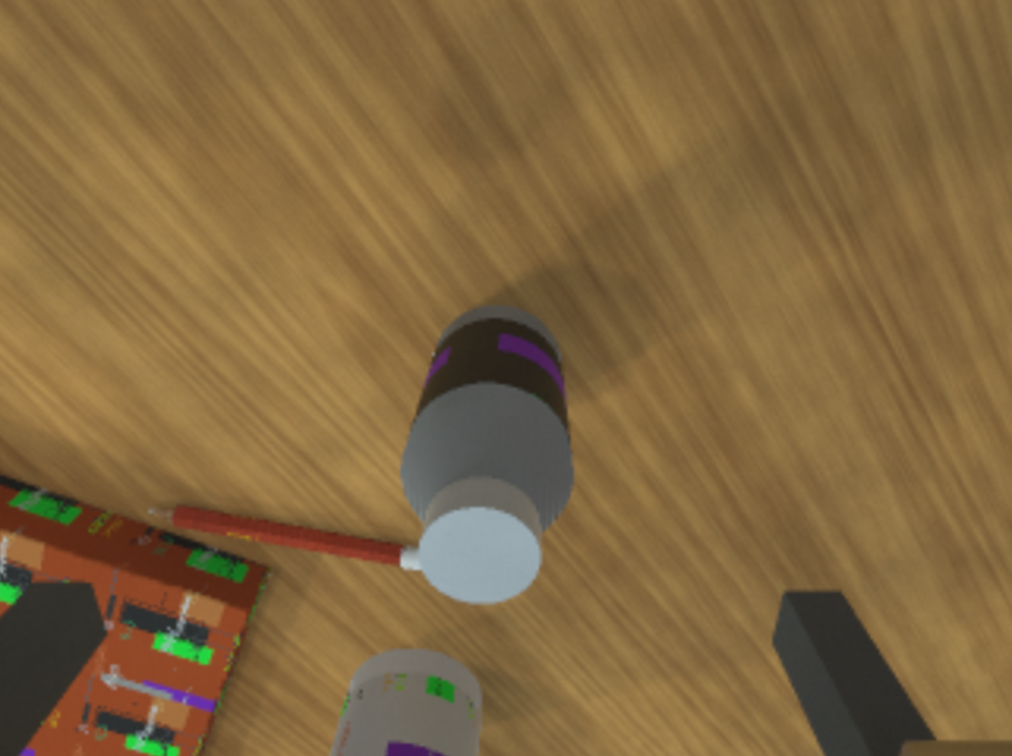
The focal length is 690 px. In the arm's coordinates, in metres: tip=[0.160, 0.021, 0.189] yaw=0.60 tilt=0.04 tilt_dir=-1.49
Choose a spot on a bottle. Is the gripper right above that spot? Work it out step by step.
Bottle: at (490, 455)
Going straight down, the gripper lands at: (491, 281)
Gap right in the image ~ 0.004 m
Gap up in the image ~ -0.017 m
Image right, in the arm's axes = (cos(yaw), sin(yaw)) = (cos(0.60), sin(0.60)) = (0.825, 0.565)
Image up, in the arm's axes = (-sin(yaw), cos(yaw)) = (-0.565, 0.825)
Move = gap right * image right + gap up * image up = 0.004 * (0.825, 0.565) + (-0.017) * (-0.565, 0.825) = (0.013, -0.012) m
Goal = tip + move = (0.160, 0.021) + (0.013, -0.012) = (0.173, 0.009) m
Length of the move = sqrt(0.013**2 + (-0.012)**2) = 0.018 m
Lined up (within 0.02 m)? 0.018 < 0.02, so yes
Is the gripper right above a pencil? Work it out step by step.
Pencil: at (291, 537)
Going straight down, the gripper lands at: (491, 281)
Gap right in the image ~ -0.087 m
Gap up in the image ~ -0.114 m
Image right, in the arm's axes = (cos(yaw), sin(yaw)) = (cos(0.60), sin(0.60)) = (0.825, 0.565)
Image up, in the arm's axes = (-sin(yaw), cos(yaw)) = (-0.565, 0.825)
Move = gap right * image right + gap up * image up = -0.087 * (0.825, 0.565) + (-0.114) * (-0.565, 0.825) = (-0.007, -0.143) m
Goal = tip + move = (0.160, 0.021) + (-0.007, -0.143) = (0.153, -0.122) m
Length of the move = sqrt((-0.007)**2 + (-0.143)**2) = 0.143 m
Lined up (within 0.02 m)? 0.143 >= 0.02, so no
